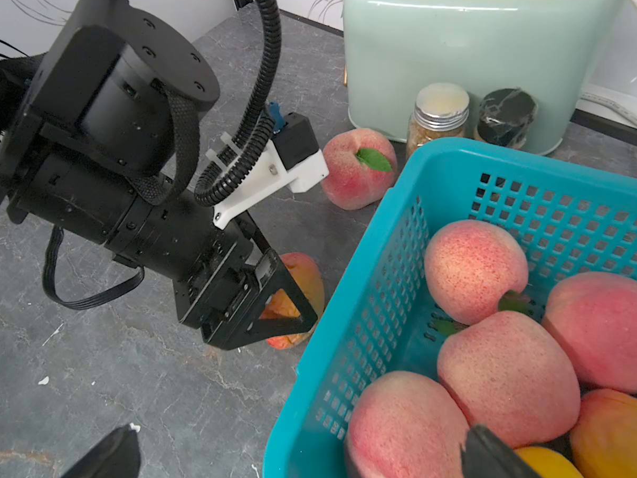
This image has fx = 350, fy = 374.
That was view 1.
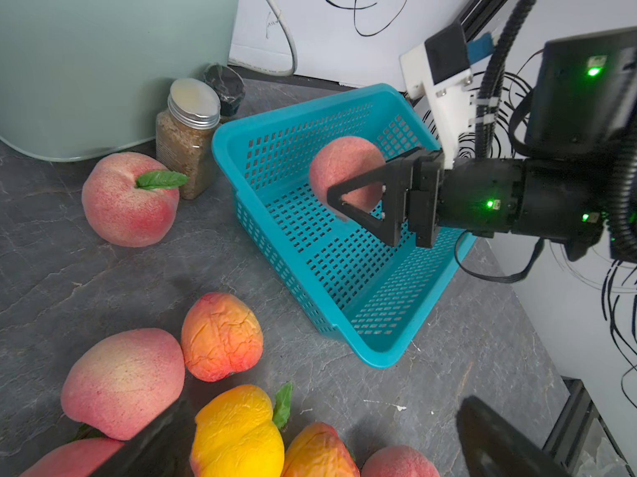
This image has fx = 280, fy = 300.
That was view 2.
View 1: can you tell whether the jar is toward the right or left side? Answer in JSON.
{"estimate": "right"}
